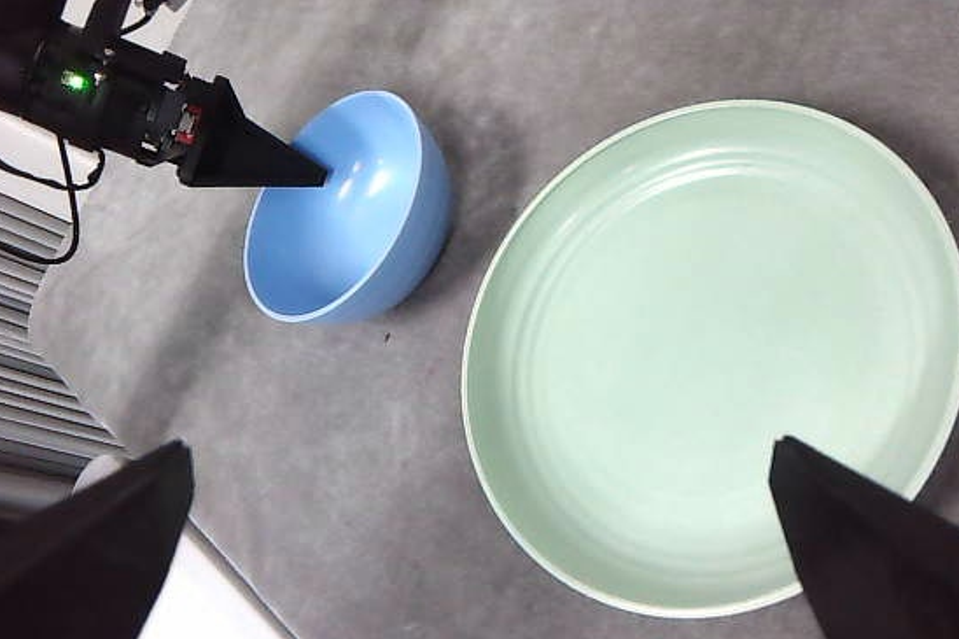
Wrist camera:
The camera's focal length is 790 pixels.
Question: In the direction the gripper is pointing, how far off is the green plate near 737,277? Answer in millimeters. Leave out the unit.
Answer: 191

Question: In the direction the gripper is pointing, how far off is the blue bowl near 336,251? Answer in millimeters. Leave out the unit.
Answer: 347

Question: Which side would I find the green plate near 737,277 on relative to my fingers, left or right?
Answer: right

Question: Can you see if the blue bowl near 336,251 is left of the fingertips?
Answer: yes

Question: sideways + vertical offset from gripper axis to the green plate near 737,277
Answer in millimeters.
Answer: right: 102 and down: 44

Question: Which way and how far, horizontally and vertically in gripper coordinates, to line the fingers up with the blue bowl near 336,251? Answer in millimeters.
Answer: left: 88 and down: 88

